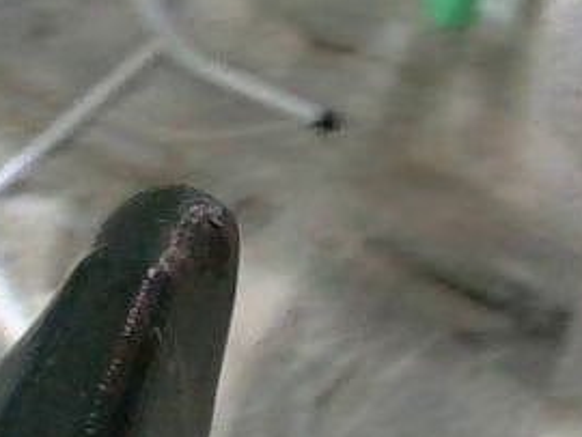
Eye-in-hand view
[INFO] the spot at pixel (203, 386) camera depth: 91 mm
[INFO] the spot at pixel (208, 151) or the spot at pixel (494, 360) in front: the spot at pixel (494, 360)
[INFO] proximity winner the spot at pixel (85, 201) vs the spot at pixel (216, 313): the spot at pixel (216, 313)
[INFO] 3D dist the spot at pixel (85, 201) to the spot at pixel (208, 151): 159 mm
